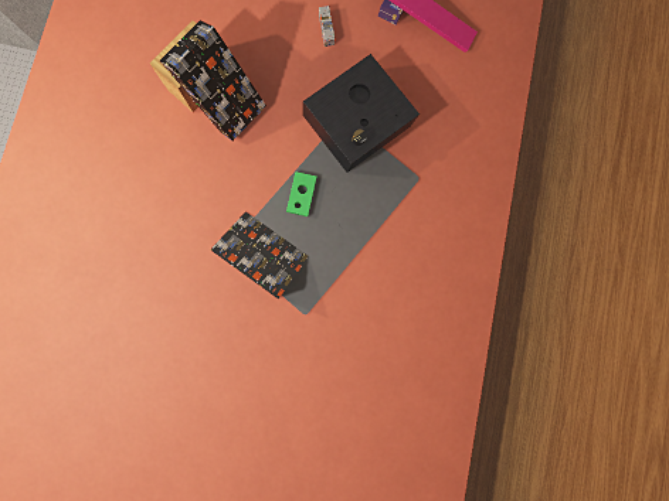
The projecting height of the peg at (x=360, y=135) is 2 centimeters.
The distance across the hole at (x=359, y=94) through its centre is 4 centimeters.
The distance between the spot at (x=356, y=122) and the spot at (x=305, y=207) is 19 centimeters.
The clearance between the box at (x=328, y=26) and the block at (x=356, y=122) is 8 centimeters.
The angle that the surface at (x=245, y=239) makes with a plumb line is 57 deg.
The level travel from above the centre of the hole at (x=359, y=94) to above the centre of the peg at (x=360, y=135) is 9 centimeters.
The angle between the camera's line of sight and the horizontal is 84 deg.
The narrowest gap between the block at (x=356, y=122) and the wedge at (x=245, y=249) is 18 centimeters.
